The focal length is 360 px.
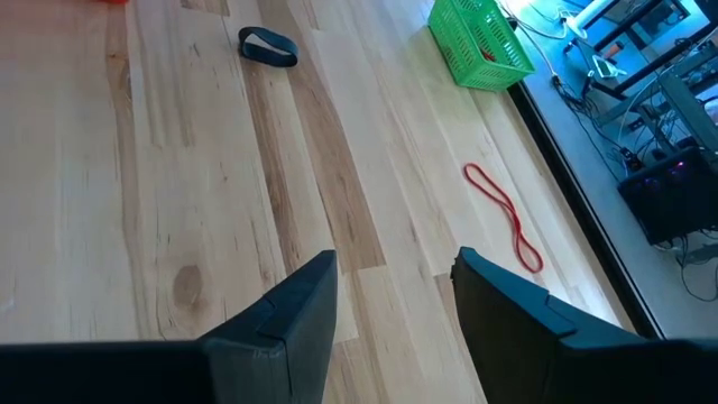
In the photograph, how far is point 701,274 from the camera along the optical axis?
2.530 metres

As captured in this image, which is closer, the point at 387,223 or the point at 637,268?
the point at 387,223

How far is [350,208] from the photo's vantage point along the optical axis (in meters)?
0.319

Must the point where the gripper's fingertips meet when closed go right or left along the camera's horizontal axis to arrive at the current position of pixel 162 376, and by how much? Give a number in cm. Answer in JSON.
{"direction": "left", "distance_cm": 3.0}

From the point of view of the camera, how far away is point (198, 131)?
0.284 meters

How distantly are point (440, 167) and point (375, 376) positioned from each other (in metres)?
0.228

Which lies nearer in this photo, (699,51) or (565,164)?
(565,164)

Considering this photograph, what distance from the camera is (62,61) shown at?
0.258m

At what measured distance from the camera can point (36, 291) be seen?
0.195 metres

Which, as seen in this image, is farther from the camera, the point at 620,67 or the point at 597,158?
the point at 620,67

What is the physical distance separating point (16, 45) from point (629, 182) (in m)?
3.139

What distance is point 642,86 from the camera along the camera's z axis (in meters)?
2.953

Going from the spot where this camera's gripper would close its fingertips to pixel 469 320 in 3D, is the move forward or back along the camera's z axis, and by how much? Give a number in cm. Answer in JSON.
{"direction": "back", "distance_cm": 1.8}

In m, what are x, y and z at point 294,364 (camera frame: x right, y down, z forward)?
(-0.012, 0.028, 0.062)

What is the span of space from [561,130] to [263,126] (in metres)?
2.681

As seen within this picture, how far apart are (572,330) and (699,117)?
3.270m

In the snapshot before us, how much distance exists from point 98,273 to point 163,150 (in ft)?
0.313

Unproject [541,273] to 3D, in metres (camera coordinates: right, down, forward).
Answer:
(0.194, 0.078, 0.400)

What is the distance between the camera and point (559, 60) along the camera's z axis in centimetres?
312.3

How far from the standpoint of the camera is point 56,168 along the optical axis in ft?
0.741

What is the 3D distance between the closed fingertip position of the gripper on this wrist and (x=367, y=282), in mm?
190

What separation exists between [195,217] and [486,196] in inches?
11.96

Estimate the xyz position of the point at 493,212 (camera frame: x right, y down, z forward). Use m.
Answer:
(0.143, 0.011, 0.408)

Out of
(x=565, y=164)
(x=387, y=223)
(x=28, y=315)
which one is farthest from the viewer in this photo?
(x=565, y=164)

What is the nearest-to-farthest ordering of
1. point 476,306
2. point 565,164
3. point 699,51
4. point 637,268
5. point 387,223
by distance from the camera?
point 476,306 → point 387,223 → point 565,164 → point 637,268 → point 699,51

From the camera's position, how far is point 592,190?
2.345 meters

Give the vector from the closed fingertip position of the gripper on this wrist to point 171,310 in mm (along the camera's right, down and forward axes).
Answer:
(-129, 47, 111)
